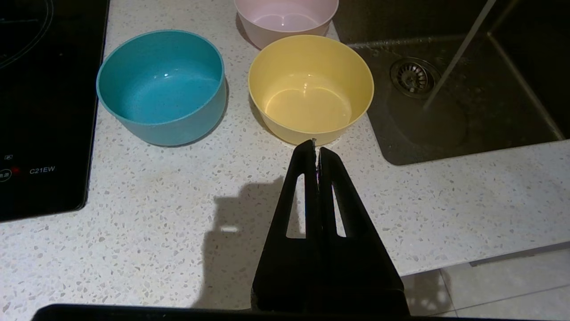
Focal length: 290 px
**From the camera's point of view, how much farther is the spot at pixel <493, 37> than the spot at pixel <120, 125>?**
10.1 cm

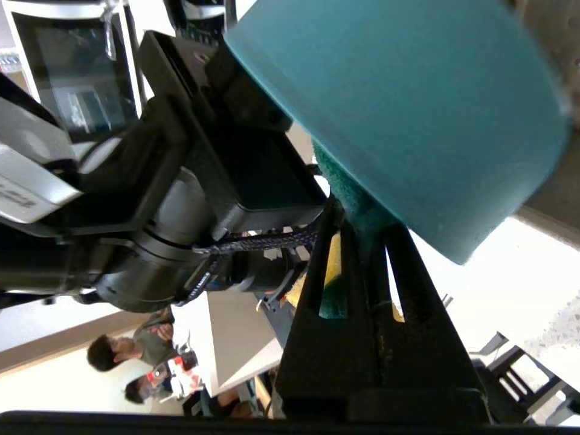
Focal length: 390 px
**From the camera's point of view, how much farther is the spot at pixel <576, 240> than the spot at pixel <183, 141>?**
4.4 cm

